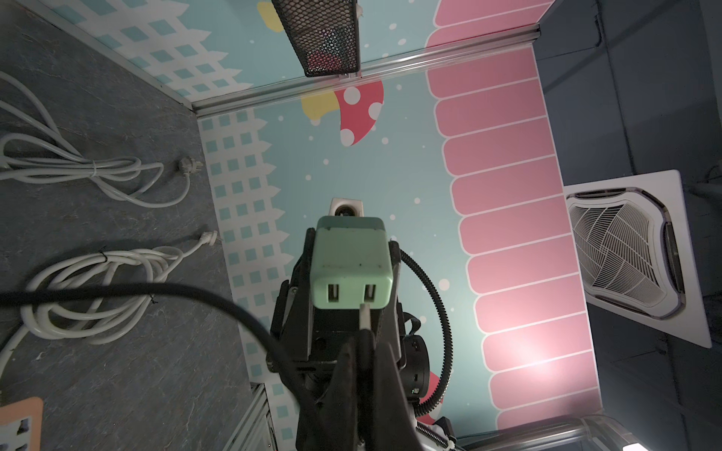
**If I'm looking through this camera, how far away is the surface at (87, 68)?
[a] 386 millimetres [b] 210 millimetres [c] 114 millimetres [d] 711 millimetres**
[a] 386 millimetres

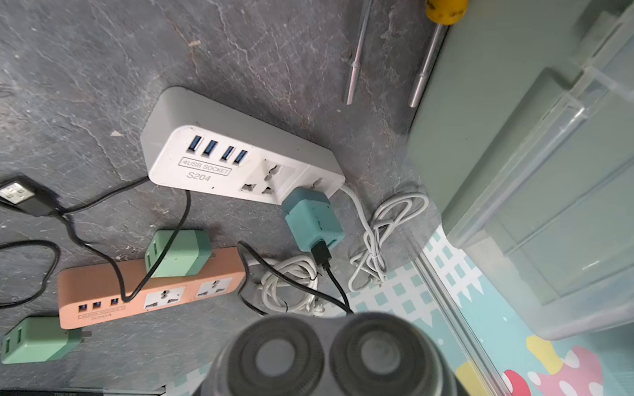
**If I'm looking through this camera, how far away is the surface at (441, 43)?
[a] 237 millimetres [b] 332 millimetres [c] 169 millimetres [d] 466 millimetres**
[a] 237 millimetres

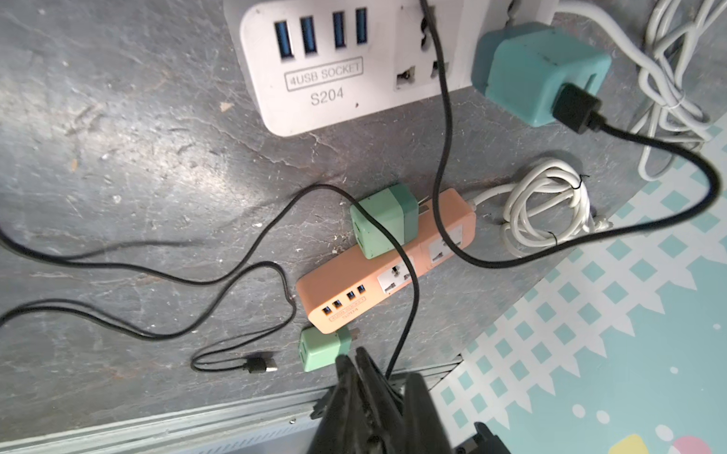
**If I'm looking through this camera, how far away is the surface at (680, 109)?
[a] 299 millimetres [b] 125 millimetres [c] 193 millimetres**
[a] 299 millimetres

